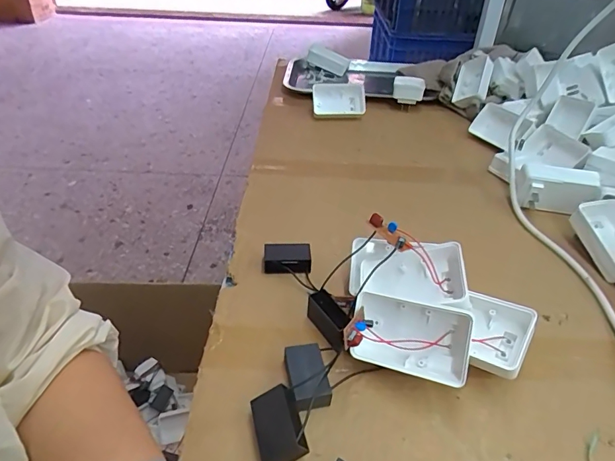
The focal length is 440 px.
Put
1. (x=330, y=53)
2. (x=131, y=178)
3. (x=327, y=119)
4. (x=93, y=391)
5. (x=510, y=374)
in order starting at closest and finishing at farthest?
1. (x=93, y=391)
2. (x=510, y=374)
3. (x=327, y=119)
4. (x=330, y=53)
5. (x=131, y=178)

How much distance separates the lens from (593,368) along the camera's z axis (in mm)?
381

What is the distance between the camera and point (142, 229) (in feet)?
5.518

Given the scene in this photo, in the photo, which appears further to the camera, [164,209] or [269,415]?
[164,209]

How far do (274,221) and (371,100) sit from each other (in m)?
0.304

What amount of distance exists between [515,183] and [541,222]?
0.063 meters

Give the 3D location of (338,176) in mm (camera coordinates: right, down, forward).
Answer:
(44, -75, 607)

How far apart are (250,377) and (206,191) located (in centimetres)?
166.4

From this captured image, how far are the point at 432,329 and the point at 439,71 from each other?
2.157ft

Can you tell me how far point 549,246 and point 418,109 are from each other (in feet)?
1.381

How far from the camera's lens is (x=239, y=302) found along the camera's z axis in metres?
0.419

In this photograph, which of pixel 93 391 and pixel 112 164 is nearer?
pixel 93 391

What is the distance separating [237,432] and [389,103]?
2.159ft

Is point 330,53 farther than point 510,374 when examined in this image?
Yes

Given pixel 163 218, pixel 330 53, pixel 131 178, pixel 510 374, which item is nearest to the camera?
pixel 510 374

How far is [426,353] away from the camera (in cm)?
34.5

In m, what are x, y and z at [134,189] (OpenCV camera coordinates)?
(-0.755, -0.178, 1.910)

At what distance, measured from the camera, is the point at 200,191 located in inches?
77.15

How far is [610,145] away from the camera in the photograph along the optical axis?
606mm

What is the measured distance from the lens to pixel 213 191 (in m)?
1.938

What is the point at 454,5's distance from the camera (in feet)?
3.688

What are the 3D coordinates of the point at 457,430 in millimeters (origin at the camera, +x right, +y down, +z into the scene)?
(111, 149, 325)

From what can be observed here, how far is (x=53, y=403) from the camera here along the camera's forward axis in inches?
11.25
